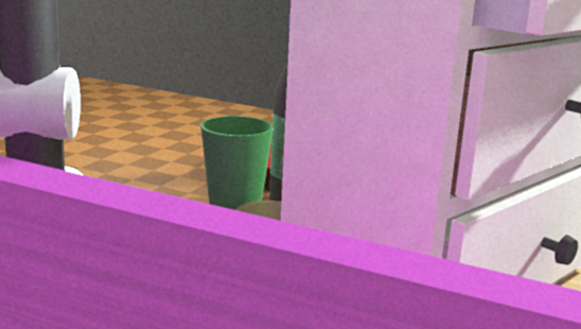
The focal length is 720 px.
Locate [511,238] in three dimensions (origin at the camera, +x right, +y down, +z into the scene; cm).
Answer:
(18.6, 6.2, 58.9)

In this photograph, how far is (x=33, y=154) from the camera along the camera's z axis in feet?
2.600

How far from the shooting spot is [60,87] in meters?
0.770

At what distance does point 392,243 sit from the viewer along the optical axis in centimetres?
55.5

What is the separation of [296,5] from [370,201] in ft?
0.558

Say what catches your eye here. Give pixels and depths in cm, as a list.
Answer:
- cup (235, 158): 78.0 cm

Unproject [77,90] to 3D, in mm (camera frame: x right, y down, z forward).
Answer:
(-240, -84, 831)

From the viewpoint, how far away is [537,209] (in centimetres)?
60.7

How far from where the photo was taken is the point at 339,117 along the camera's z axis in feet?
1.876

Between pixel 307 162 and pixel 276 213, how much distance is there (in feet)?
0.542

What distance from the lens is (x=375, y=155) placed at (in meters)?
0.551

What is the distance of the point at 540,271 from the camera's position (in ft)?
2.127

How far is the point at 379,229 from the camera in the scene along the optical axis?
0.563 meters
